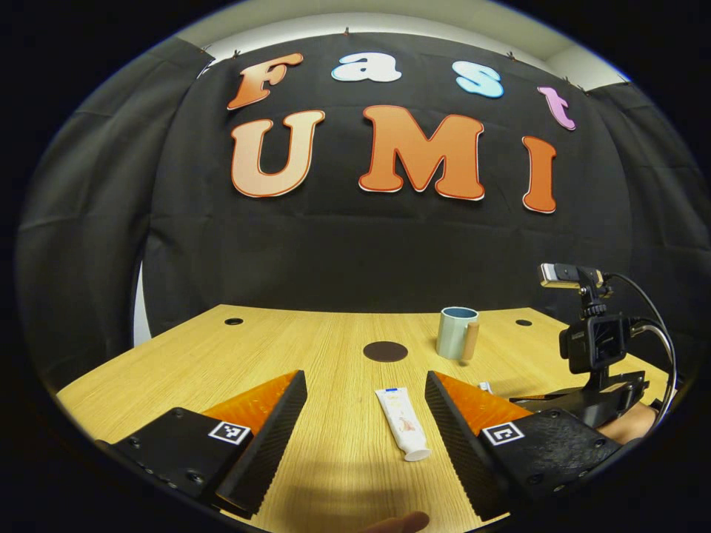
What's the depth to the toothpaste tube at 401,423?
22.6 cm
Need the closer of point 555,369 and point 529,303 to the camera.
Point 555,369
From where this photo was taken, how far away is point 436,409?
10.7 cm
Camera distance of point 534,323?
56.3 cm
